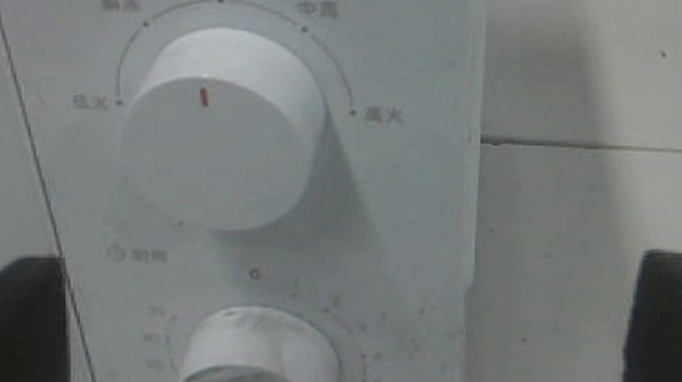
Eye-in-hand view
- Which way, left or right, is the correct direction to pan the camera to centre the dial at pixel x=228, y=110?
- Left
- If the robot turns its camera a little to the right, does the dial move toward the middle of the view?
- No
